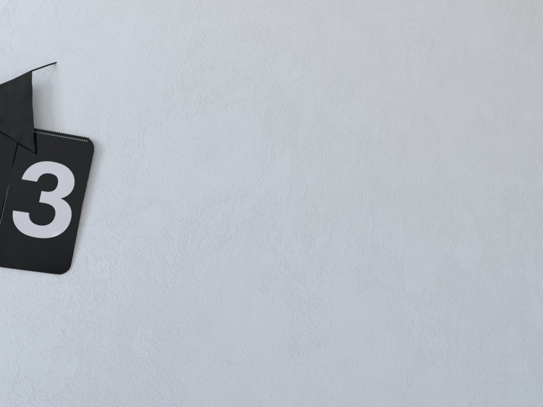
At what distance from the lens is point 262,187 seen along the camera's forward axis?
1.12 metres

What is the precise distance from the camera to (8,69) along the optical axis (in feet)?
3.41

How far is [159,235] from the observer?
1.05 metres

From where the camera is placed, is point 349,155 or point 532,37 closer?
point 349,155

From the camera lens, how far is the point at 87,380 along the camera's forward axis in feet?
3.20

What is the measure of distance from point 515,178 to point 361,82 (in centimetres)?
50

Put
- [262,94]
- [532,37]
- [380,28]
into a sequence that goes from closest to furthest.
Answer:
[262,94]
[380,28]
[532,37]

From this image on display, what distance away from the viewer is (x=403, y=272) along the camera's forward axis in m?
1.17

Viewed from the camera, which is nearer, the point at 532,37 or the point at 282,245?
the point at 282,245

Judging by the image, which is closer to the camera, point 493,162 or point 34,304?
point 34,304

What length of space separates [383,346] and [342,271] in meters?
0.20

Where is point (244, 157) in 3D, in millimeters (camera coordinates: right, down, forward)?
(-65, -120, 1124)

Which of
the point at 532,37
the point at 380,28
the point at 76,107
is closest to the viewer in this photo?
the point at 76,107

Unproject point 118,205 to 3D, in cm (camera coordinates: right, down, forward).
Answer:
(-34, 0, 104)

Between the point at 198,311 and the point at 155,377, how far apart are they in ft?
0.53

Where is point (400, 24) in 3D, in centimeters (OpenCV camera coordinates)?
(35, -50, 128)

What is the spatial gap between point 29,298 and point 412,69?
3.55ft

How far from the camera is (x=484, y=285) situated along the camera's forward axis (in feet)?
3.96

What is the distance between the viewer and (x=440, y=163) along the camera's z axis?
4.06ft

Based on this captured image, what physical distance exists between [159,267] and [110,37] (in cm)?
55

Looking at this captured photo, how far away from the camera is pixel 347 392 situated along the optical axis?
3.57 ft

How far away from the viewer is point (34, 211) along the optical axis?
3.27ft

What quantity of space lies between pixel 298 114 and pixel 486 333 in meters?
0.73
